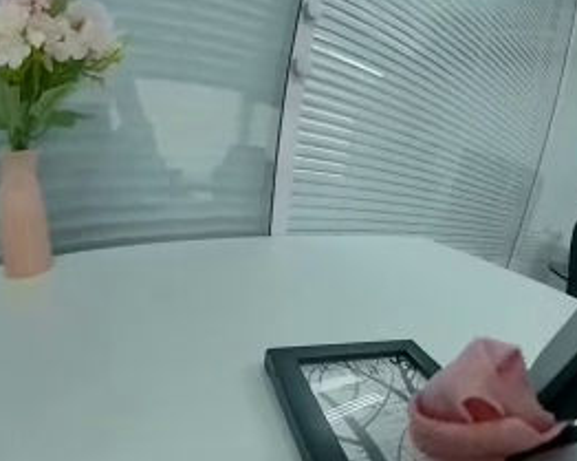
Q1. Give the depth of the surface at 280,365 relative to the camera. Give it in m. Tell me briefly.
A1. About 0.187 m.

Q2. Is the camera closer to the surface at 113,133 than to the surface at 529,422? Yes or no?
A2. No

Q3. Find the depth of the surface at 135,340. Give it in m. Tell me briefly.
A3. Depth: 0.227 m.

